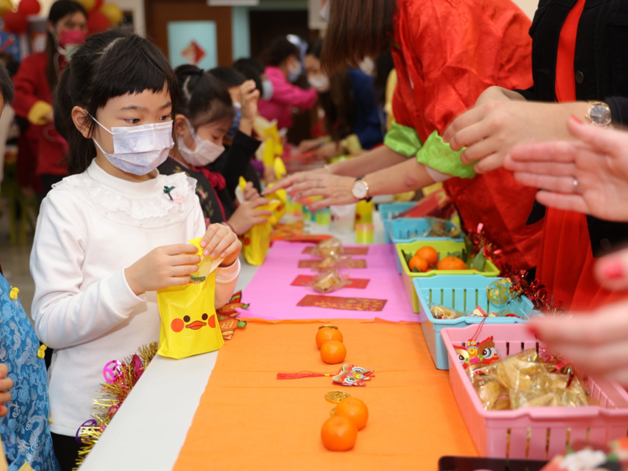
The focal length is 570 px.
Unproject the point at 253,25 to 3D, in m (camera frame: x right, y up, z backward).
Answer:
(-1.22, 4.20, -11.48)

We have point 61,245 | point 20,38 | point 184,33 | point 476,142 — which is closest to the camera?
point 476,142

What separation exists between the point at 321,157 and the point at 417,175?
3.18 meters

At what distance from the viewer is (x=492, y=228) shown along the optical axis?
1.94 m

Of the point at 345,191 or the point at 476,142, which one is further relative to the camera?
the point at 345,191

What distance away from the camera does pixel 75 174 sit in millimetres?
1604

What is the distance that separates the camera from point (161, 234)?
156cm

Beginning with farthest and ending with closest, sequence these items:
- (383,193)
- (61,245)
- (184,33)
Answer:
(184,33) > (383,193) > (61,245)

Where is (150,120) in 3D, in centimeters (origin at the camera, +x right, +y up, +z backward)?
(-43, 30, -151)

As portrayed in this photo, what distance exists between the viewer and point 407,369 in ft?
4.18

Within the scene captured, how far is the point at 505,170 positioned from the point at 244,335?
0.95 metres

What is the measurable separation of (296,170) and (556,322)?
384 cm

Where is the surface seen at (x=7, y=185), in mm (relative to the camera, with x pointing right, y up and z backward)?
(-3225, 526, -5962)

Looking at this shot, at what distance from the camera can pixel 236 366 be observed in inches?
51.1

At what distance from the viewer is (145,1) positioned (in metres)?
8.21

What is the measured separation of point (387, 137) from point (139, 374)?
5.52ft

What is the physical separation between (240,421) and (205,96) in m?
1.47

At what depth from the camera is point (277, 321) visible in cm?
158

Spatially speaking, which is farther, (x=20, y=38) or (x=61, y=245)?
(x=20, y=38)

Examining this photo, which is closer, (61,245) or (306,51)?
(61,245)

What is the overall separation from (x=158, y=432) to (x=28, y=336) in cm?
56

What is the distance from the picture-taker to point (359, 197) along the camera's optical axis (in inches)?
87.9

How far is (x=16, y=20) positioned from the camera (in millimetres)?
6227
